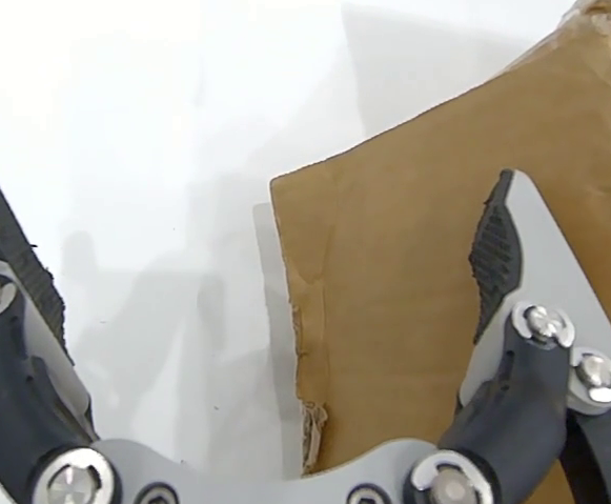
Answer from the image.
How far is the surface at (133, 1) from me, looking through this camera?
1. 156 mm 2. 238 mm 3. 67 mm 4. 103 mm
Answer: 2
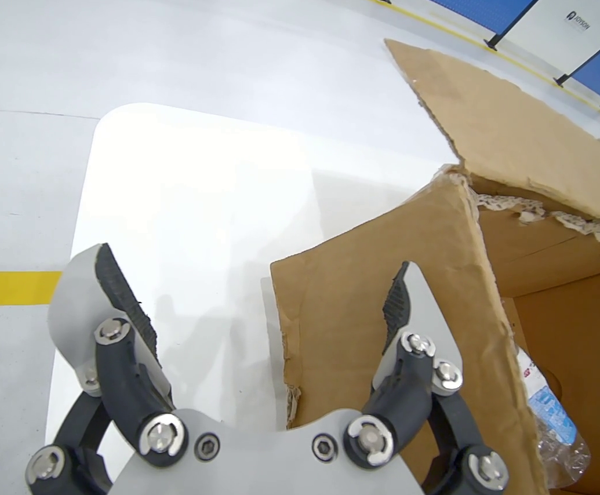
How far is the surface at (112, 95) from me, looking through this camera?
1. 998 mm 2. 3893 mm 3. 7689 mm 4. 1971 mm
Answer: 1
